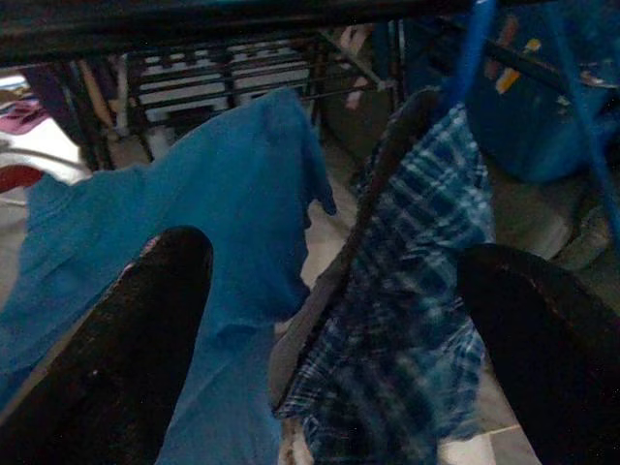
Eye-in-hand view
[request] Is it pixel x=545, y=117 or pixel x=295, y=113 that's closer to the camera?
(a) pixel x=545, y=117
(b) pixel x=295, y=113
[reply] b
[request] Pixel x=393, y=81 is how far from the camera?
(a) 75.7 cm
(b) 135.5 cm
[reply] a
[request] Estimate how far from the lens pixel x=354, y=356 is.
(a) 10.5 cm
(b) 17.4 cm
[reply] b
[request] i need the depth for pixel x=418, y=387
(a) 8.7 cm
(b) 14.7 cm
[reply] b
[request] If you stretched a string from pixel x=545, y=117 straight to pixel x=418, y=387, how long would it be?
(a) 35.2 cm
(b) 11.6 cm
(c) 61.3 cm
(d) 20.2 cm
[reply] c
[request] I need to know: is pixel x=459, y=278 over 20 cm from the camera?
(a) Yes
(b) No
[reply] b
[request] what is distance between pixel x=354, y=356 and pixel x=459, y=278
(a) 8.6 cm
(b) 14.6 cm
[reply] a
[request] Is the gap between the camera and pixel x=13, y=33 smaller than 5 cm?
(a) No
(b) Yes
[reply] a
